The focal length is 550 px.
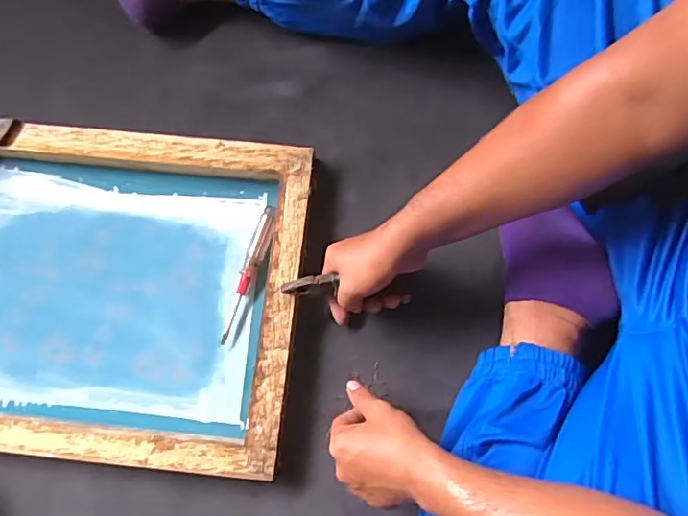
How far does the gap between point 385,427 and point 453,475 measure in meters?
0.08

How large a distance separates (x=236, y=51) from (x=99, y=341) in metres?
0.39

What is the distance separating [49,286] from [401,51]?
50.9cm

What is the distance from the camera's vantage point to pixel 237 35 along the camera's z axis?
0.70 m

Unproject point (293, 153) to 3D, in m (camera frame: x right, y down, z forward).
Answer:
(-0.060, -0.122, 0.648)

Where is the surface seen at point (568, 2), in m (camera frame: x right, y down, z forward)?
(0.203, -0.231, 0.502)

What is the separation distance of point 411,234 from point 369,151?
193mm

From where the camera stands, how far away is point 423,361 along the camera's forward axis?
0.64 m

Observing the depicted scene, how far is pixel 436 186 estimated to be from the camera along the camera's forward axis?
0.51 m

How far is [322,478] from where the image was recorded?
2.019 feet

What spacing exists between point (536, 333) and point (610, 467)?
0.478ft

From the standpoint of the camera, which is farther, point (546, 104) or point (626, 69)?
point (546, 104)

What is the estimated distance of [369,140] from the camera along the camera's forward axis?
2.238 feet

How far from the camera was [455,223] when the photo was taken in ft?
1.65

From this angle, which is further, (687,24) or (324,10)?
(324,10)

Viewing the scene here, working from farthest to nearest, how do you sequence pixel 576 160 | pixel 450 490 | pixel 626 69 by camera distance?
pixel 450 490, pixel 576 160, pixel 626 69

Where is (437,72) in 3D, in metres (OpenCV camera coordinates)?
(0.112, -0.224, 0.668)

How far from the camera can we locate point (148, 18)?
699mm

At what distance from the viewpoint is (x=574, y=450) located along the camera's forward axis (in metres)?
0.51

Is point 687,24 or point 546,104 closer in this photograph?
point 687,24

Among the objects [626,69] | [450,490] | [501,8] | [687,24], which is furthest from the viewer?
[501,8]

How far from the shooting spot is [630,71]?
36.5 centimetres

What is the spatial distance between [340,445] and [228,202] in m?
0.32
